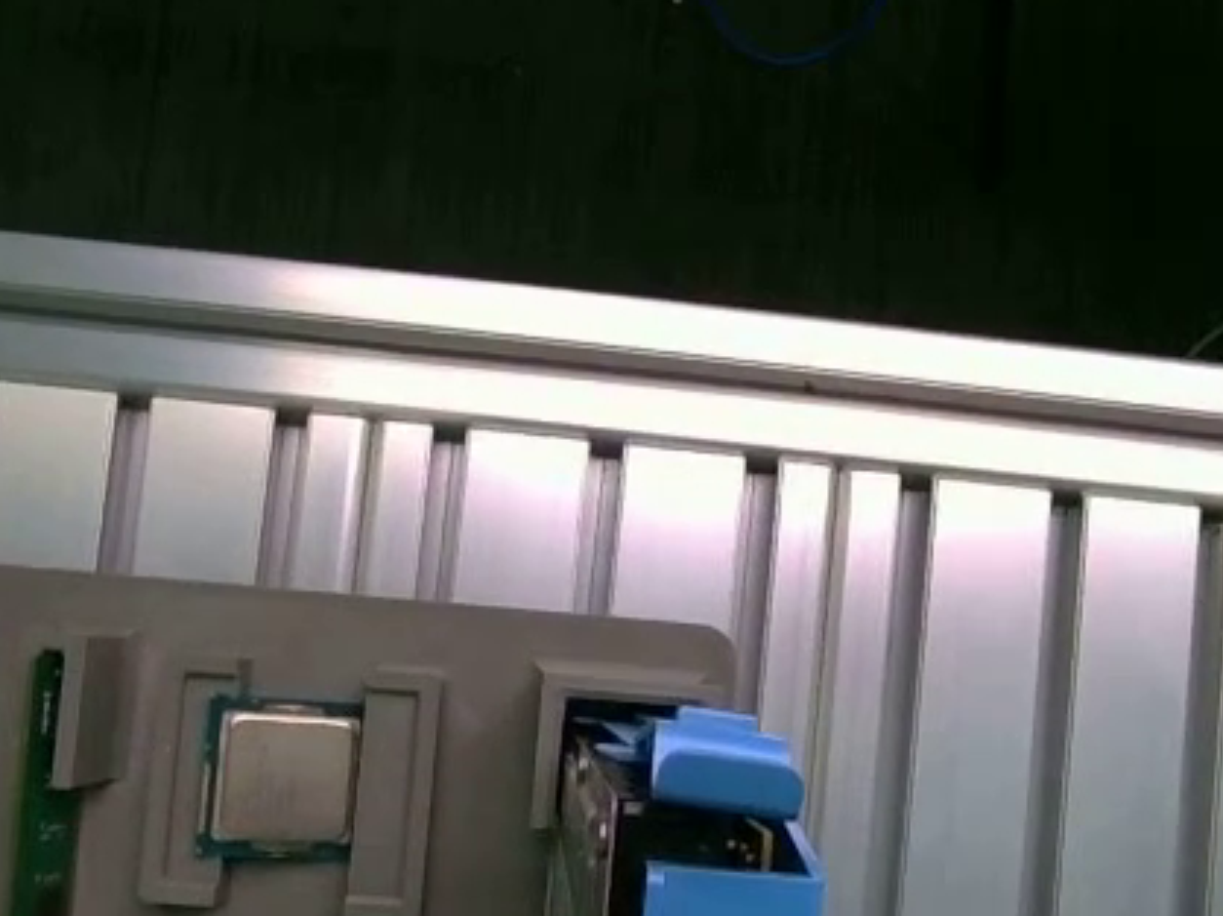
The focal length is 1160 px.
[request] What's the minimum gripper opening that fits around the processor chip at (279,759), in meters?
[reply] ~0.032 metres
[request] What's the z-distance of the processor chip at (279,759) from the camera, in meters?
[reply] ~0.265 metres
